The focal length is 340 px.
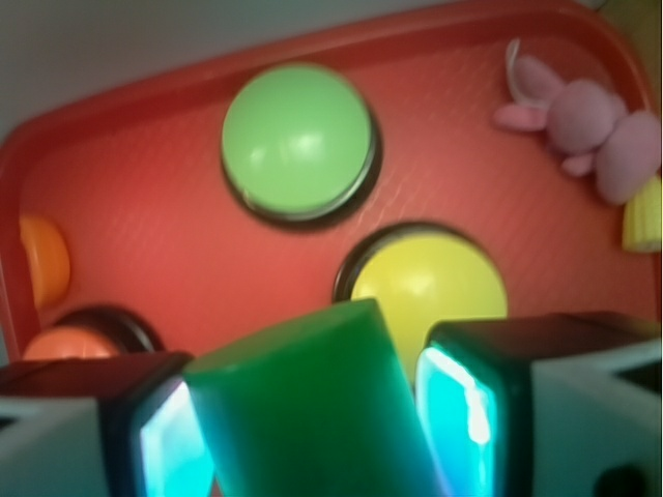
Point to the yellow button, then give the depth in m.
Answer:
[425, 285], 0.154 m

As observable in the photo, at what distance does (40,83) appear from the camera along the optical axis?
175 millimetres

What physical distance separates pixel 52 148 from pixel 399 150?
0.213 meters

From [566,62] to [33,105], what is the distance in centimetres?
30.7

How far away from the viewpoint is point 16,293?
0.649 feet

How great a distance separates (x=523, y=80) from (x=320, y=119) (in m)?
0.112

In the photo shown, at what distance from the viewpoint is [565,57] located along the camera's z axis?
0.573 ft

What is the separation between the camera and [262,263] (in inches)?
7.71

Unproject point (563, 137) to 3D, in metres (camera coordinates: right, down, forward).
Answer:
(0.124, -0.058, 0.161)

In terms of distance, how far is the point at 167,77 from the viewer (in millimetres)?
183

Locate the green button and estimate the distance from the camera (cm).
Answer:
[296, 141], 15.9 cm

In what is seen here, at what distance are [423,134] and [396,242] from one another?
0.070 meters

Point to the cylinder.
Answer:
(311, 409)

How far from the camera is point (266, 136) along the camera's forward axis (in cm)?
16.0

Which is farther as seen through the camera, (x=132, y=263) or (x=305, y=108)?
(x=132, y=263)

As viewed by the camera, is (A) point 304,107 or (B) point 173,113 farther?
(B) point 173,113

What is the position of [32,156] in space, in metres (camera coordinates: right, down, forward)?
(-0.179, -0.061, 0.202)

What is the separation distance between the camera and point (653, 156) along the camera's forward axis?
0.144m

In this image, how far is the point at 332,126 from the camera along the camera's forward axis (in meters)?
0.158

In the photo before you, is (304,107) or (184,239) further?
(184,239)
